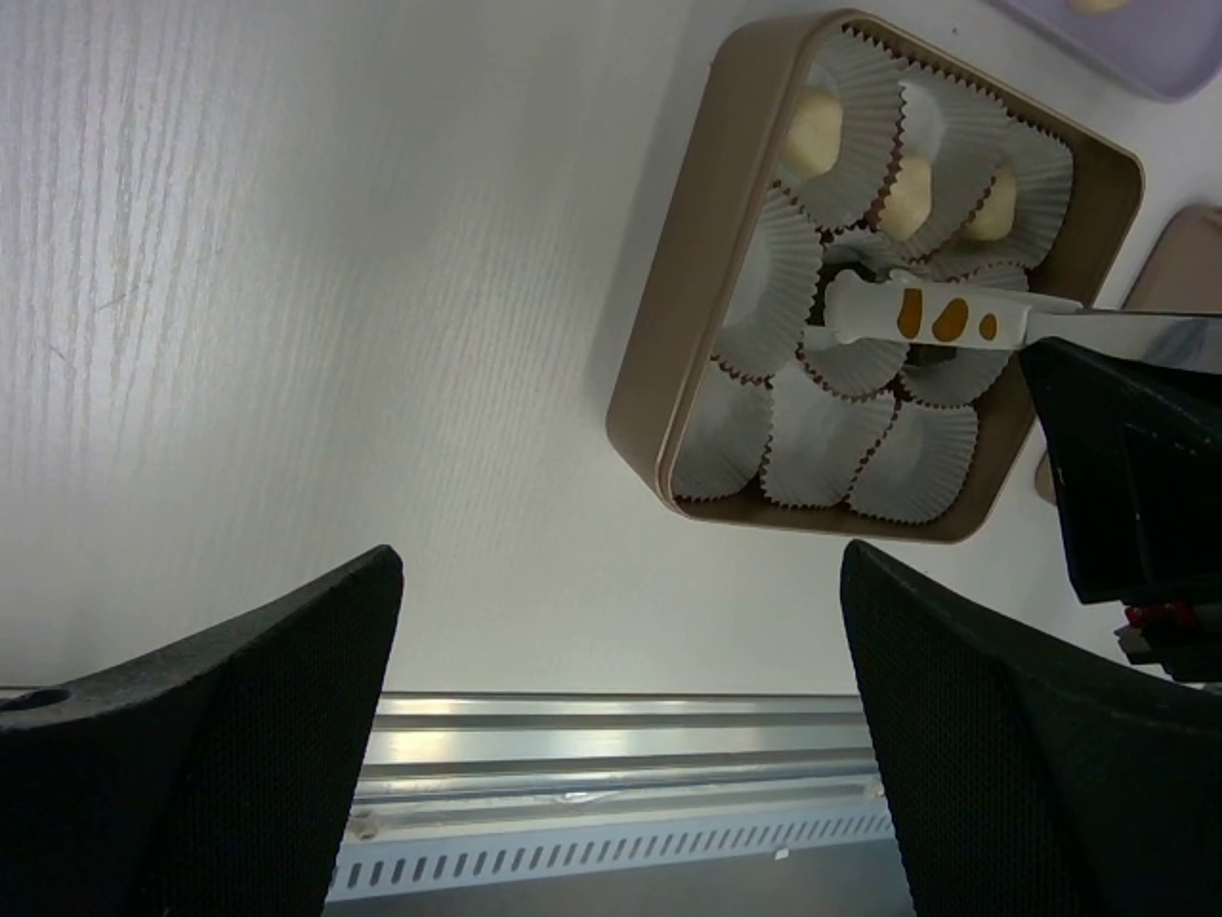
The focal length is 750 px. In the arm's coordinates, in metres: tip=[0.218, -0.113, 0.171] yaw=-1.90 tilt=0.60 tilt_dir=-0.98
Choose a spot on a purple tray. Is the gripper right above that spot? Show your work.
Purple tray: pixel (1159, 46)
Spot straight below the gripper: (455, 352)
Error right in the image: about 0.339 m
Error up in the image: about 0.115 m
Image right, in the arm's axes = (cos(yaw), sin(yaw)) = (cos(-1.90), sin(-1.90)) = (-0.323, -0.946)
Image up, in the arm's axes = (-sin(yaw), cos(yaw)) = (0.946, -0.323)
Move = error right * image right + error up * image up = 0.339 * (-0.323, -0.946) + 0.115 * (0.946, -0.323) = (-0.001, -0.358) m
Target = tip + move = (0.218, -0.113) + (-0.001, -0.358) = (0.217, -0.471) m
Distance to move = sqrt((-0.001)^2 + (-0.358)^2) = 0.358 m
Lined up (within 0.02 m)? 0.358 >= 0.02, so no
